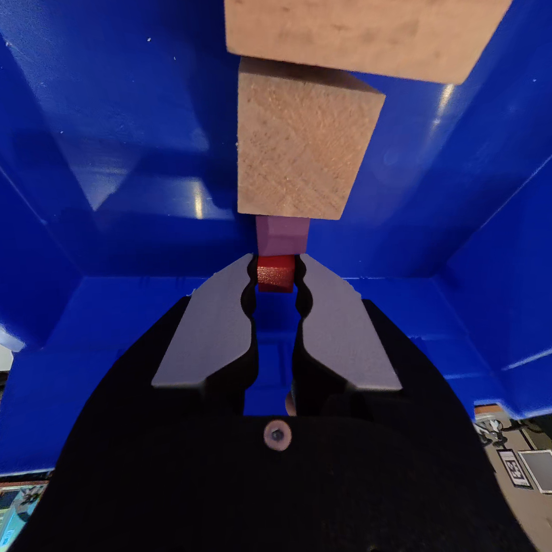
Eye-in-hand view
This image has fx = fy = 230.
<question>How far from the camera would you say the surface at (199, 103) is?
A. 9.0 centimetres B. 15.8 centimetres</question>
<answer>A.</answer>
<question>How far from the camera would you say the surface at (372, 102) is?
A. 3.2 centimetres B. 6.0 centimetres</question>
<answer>B.</answer>
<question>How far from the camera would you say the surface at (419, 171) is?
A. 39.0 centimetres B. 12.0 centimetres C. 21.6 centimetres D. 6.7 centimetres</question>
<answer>B.</answer>
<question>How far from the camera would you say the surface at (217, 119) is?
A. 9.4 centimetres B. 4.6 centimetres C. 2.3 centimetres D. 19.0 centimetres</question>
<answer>A.</answer>
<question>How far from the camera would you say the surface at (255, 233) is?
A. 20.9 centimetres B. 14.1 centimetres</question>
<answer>B.</answer>
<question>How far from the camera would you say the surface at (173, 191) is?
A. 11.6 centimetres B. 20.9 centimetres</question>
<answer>A.</answer>
